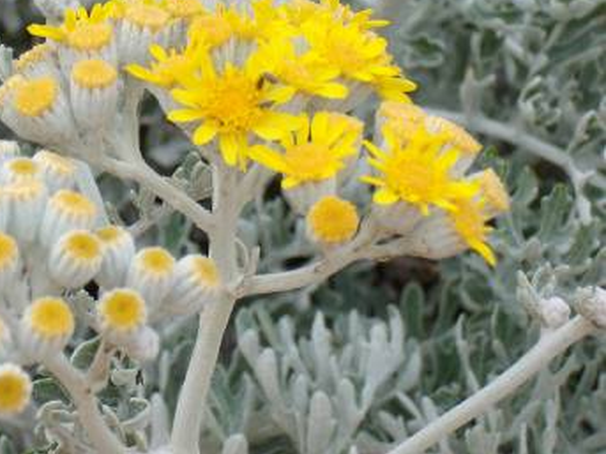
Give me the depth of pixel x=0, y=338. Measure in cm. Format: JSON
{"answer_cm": 22.7}
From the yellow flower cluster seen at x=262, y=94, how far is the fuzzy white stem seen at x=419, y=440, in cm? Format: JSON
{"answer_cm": 4.4}
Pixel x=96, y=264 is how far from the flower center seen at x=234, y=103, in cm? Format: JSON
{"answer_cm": 2.5}
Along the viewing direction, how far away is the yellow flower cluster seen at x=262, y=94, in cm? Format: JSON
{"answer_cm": 24.5}
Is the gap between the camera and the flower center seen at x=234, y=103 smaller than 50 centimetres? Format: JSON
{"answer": true}
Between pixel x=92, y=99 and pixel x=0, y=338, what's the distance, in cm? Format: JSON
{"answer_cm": 3.2}
